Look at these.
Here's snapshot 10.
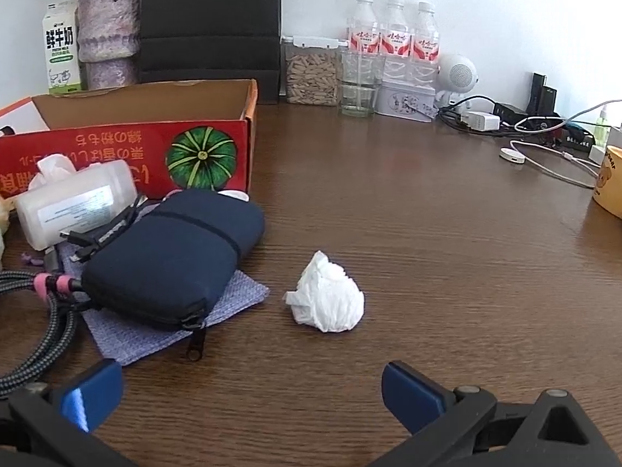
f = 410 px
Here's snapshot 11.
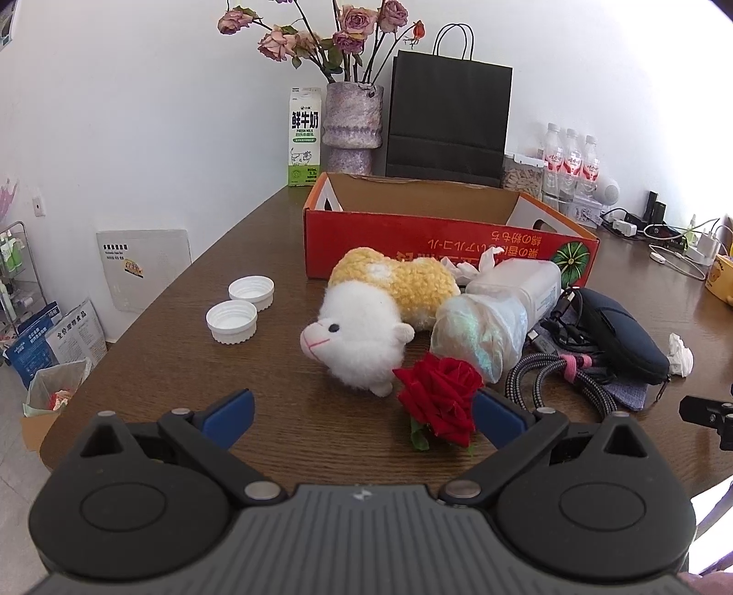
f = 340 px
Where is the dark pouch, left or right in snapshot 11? Right.
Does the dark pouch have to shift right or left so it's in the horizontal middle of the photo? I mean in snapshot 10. Right.
